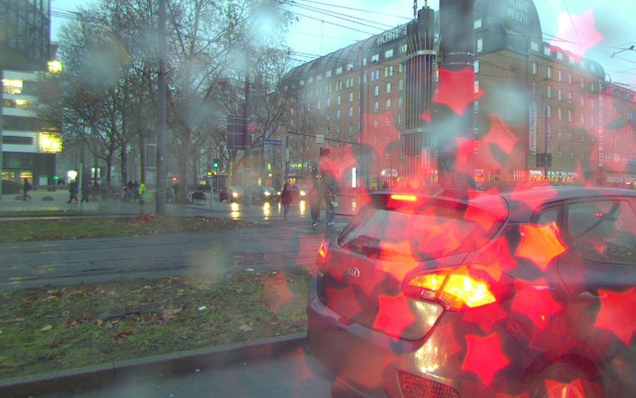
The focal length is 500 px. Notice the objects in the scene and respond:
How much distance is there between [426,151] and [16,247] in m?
10.1

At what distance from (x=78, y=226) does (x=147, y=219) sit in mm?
2839

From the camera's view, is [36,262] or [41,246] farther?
[41,246]

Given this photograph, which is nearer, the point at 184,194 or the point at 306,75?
the point at 306,75

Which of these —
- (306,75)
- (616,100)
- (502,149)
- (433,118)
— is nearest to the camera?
(433,118)

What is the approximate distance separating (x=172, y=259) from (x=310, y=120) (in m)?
12.3

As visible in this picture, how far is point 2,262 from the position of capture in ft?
31.3

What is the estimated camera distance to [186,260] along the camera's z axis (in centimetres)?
991

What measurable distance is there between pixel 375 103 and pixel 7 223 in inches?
583

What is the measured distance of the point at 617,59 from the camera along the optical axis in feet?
35.4

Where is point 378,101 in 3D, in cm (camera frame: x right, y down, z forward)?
(76, -116, 612)

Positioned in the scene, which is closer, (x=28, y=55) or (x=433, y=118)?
(x=433, y=118)

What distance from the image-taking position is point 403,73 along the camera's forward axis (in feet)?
20.3

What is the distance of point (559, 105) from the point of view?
75362mm

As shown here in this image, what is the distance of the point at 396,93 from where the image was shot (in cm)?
624

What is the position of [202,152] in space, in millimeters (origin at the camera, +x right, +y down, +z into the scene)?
(-8617, -3372, 37333)

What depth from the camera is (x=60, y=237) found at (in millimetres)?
13565

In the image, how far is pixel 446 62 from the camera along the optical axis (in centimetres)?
614

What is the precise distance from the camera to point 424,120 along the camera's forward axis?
6.04m

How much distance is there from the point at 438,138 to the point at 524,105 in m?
69.2

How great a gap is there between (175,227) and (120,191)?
27.7 m

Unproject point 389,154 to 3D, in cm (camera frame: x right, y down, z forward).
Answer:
(90, -54, 624)

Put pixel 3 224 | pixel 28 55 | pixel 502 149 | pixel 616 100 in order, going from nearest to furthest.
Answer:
pixel 616 100, pixel 3 224, pixel 28 55, pixel 502 149
